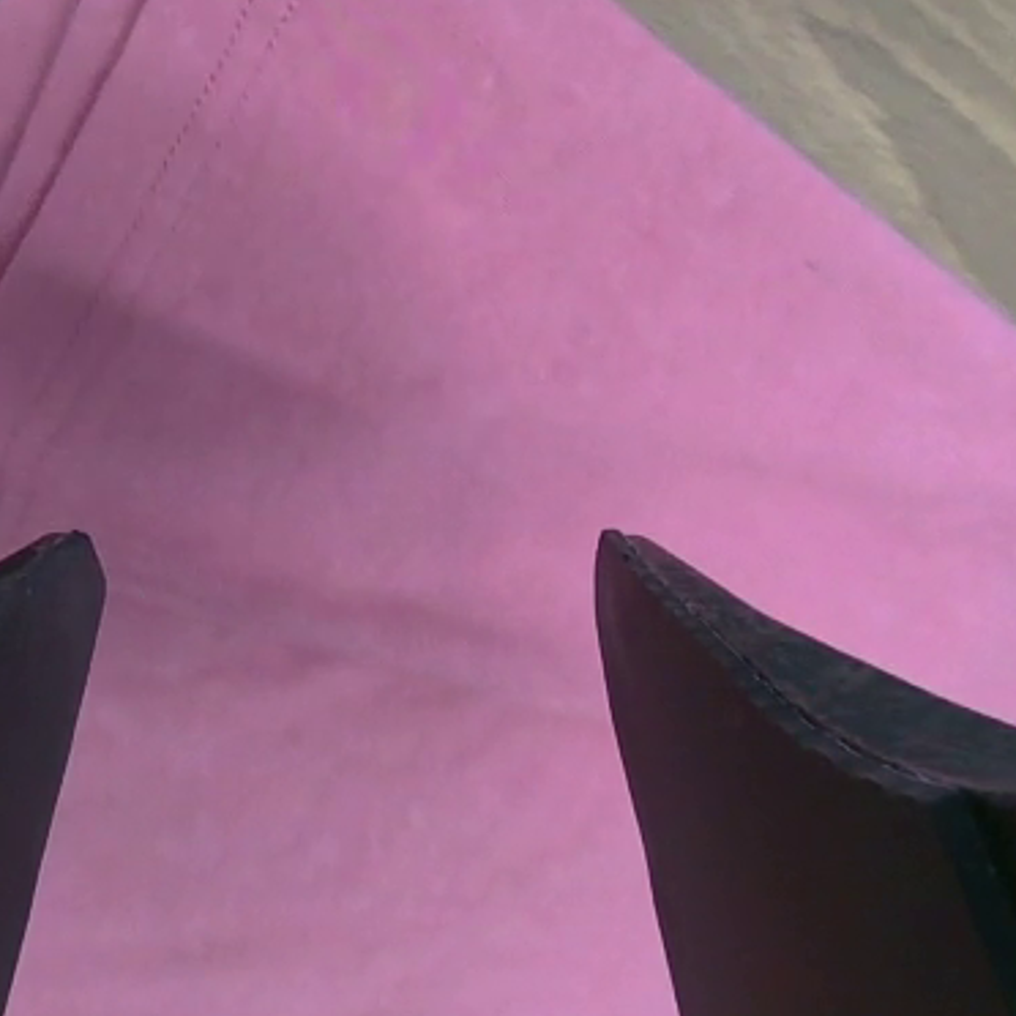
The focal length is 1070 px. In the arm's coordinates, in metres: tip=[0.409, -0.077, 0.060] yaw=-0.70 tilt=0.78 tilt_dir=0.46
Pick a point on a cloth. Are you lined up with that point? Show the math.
Cloth: at (309, 258)
Spot straight below the gripper: (259, 484)
Offset right in the picture ~ 0.010 m
Offset up in the picture ~ 0.040 m
Picture right, in the arm's axes = (cos(yaw), sin(yaw)) = (cos(-0.70), sin(-0.70)) = (0.765, -0.644)
Picture up, in the arm's axes = (-sin(yaw), cos(yaw)) = (0.644, 0.765)
Move = offset right * picture right + offset up * picture up = 0.010 * (0.765, -0.644) + 0.040 * (0.644, 0.765) = (0.033, 0.024) m
New position = tip + move = (0.409, -0.077) + (0.033, 0.024) = (0.442, -0.053) m
Length of the move = sqrt(0.033**2 + 0.024**2) = 0.041 m
Lined up (within 0.02 m)? 0.041 >= 0.02, so no
